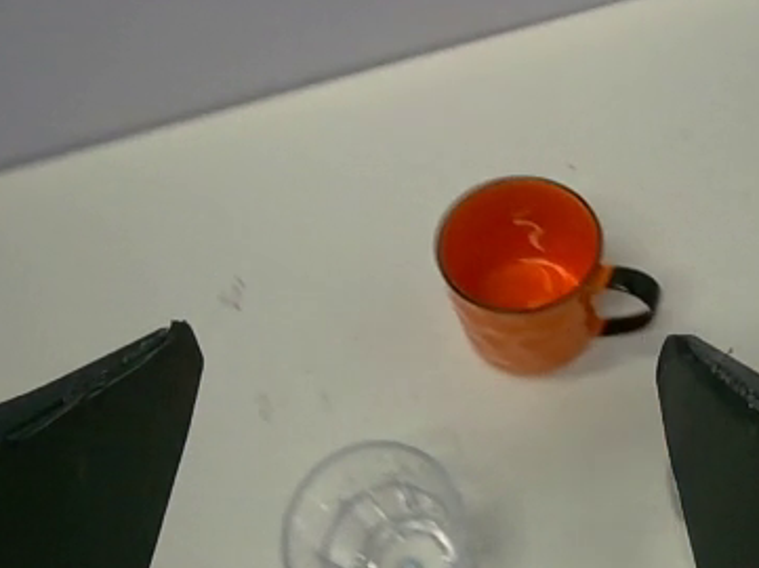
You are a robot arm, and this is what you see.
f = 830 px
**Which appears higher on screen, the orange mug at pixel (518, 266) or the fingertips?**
the orange mug at pixel (518, 266)

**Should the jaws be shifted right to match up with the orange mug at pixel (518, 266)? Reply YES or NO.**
YES

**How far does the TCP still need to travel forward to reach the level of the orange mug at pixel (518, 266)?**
237 millimeters

